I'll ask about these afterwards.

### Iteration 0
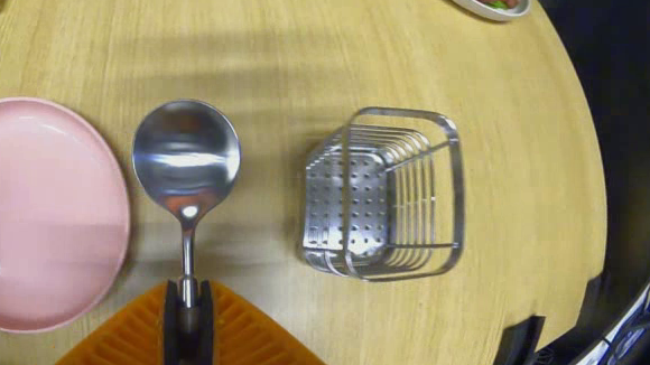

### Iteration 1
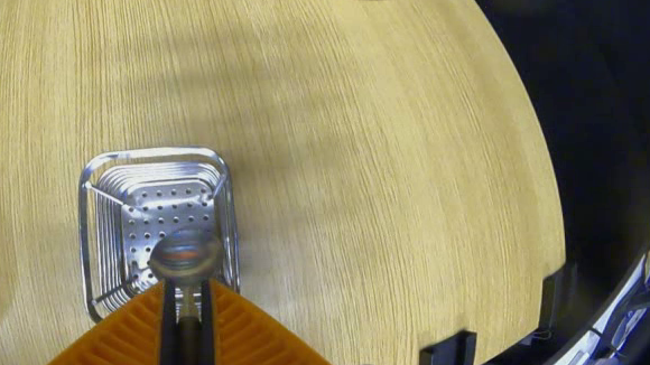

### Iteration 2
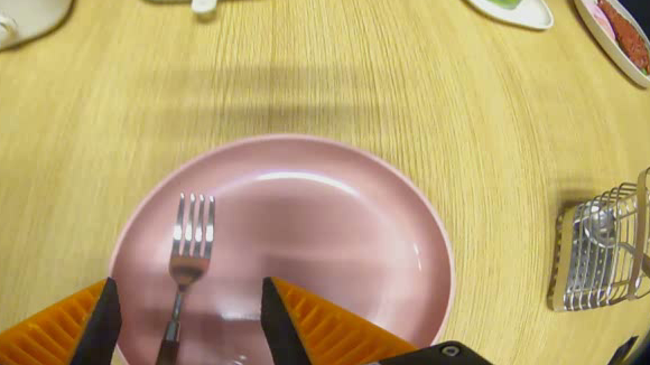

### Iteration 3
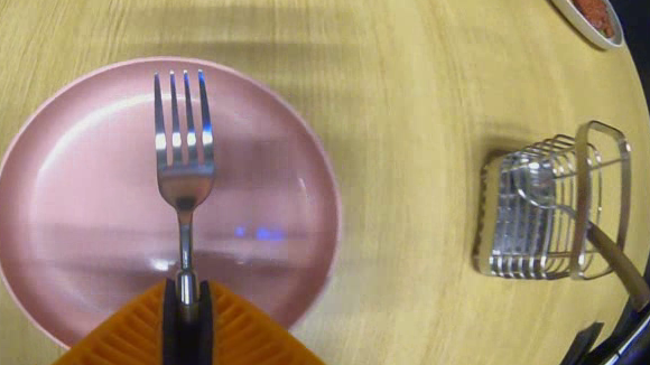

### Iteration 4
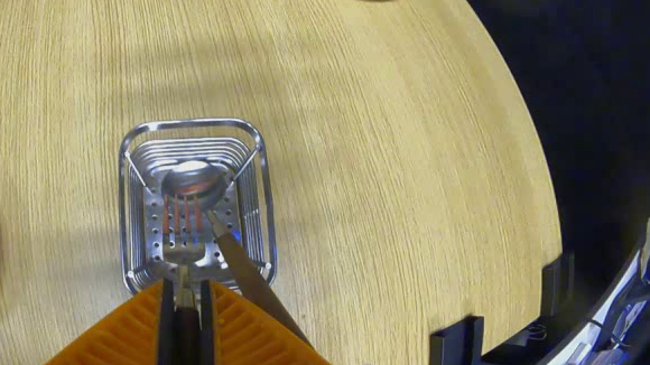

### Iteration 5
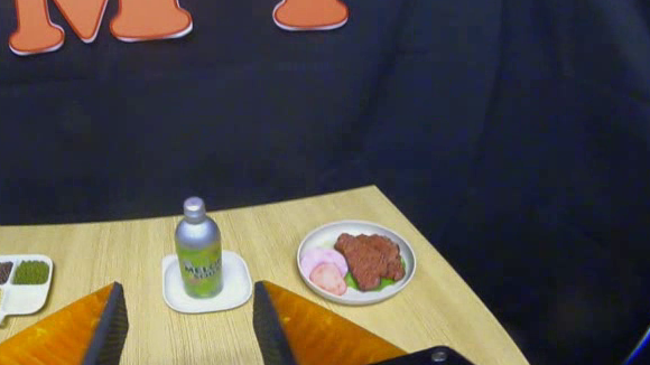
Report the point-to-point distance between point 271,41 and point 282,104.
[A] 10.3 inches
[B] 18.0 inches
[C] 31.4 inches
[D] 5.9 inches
[D] 5.9 inches
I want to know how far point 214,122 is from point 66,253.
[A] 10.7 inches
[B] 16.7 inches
[B] 16.7 inches
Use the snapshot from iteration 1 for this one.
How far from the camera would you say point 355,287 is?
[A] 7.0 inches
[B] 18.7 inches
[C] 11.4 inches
[C] 11.4 inches
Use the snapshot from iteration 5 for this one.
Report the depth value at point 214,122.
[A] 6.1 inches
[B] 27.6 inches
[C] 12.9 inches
[B] 27.6 inches
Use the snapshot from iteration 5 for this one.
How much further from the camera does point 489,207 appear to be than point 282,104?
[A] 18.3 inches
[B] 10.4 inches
[B] 10.4 inches
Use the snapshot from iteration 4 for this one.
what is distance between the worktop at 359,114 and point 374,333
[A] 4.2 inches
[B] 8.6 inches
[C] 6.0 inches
[B] 8.6 inches
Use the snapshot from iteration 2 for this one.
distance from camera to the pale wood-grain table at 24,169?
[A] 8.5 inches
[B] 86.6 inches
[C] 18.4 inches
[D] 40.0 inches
[A] 8.5 inches
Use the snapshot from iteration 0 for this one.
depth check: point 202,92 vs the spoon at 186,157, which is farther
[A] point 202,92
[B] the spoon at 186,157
[A] point 202,92
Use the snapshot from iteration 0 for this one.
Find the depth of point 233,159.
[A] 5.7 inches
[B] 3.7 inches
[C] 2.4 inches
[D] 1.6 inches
[A] 5.7 inches
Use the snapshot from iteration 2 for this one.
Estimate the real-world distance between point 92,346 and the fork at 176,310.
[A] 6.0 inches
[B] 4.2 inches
[B] 4.2 inches
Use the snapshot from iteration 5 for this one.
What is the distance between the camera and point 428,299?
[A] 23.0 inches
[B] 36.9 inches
[A] 23.0 inches
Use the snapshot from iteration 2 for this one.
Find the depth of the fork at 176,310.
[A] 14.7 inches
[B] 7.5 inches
[B] 7.5 inches
